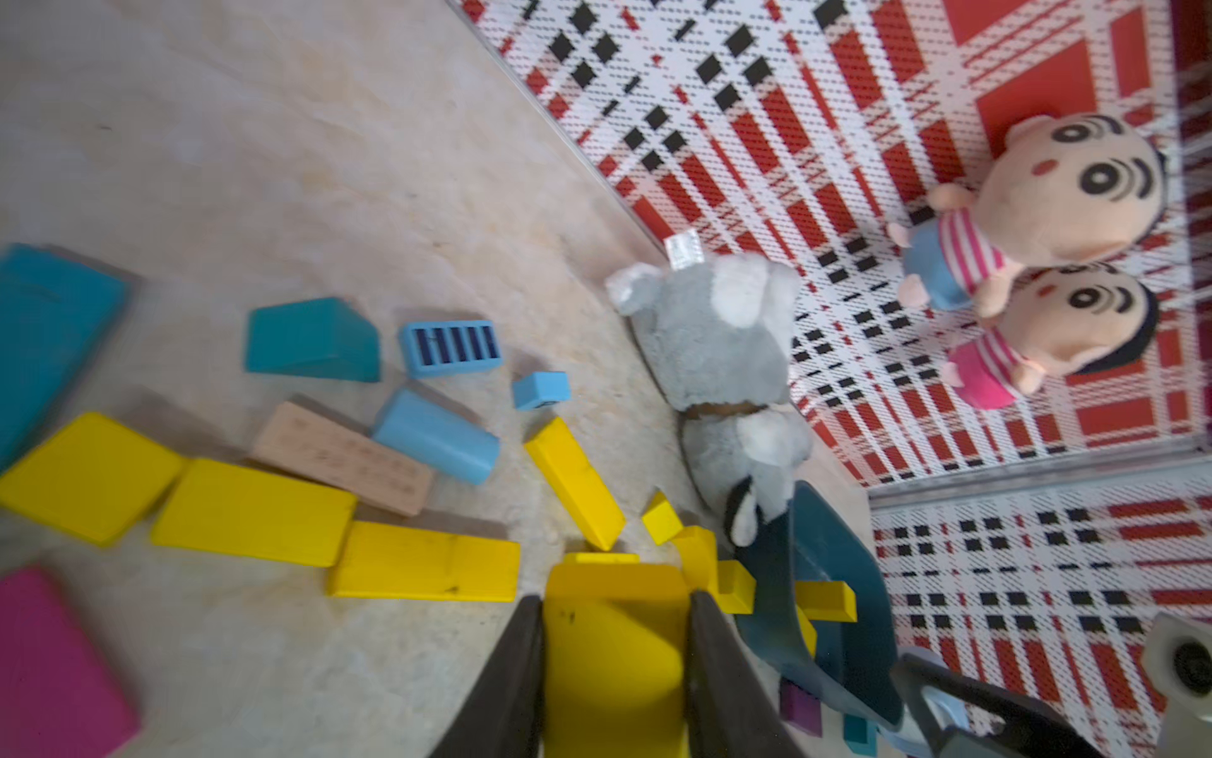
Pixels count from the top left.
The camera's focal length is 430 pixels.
If the pink block at <797, 703> were picked up and set down at the yellow block at <237, 511>, which way would it have moved across the image: left or right? Answer: Left.
To move the pink block at <797, 703> onto the spot where the short yellow brick at <398, 561> is, which way and how far in camera left/right, up/down and forward/back? Answer: 0.275m left, 0.207m up, 0.198m back.
Starting from the yellow block at <237, 511>, which way in the image do you go to reach the pink block at <797, 703>: up or down? Answer: Down.
Taking the yellow block at <237, 511> as the reference, is the pink block at <797, 703> closer or farther from the camera's point of view? Answer: Farther.
